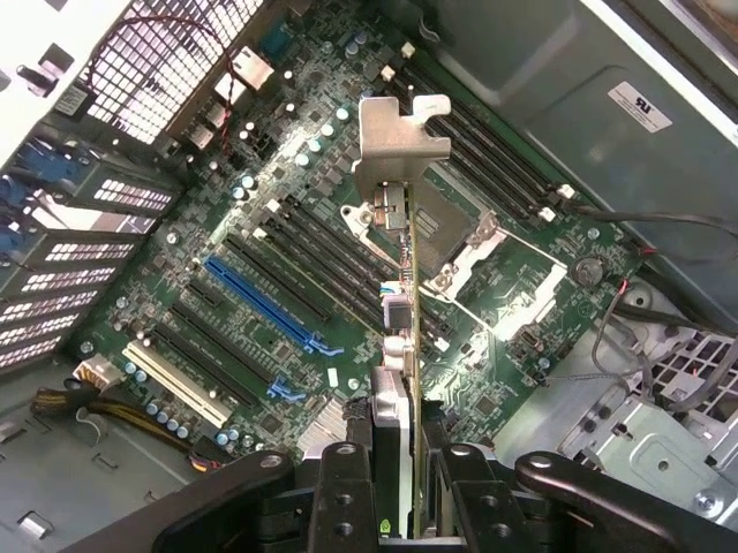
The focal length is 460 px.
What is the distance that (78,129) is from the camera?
0.683 feet

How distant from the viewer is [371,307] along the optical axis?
1.053ft

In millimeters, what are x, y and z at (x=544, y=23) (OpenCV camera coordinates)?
(84, -122, 212)

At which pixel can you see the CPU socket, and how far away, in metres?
(460, 248), 0.321 metres

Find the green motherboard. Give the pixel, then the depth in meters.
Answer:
(277, 232), 0.313 meters

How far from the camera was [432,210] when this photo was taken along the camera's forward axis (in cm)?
31.9

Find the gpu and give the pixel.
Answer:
(399, 335)

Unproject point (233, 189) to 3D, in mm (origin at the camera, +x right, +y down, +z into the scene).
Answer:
(-92, -64, 312)

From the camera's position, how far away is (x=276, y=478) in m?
0.097

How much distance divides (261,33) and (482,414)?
303mm

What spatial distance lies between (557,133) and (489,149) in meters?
0.047

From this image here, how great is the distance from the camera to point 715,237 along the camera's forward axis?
0.253 m

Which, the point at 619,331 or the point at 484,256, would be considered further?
the point at 619,331

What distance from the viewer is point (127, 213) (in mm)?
266

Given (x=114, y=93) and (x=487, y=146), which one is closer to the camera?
(x=114, y=93)

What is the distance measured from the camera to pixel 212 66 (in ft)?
0.894

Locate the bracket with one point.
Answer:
(397, 144)

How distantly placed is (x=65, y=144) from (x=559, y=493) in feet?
0.757

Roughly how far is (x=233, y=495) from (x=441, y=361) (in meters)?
0.252

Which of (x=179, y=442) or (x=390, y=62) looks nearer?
(x=390, y=62)

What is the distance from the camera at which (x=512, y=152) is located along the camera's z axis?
1.038ft
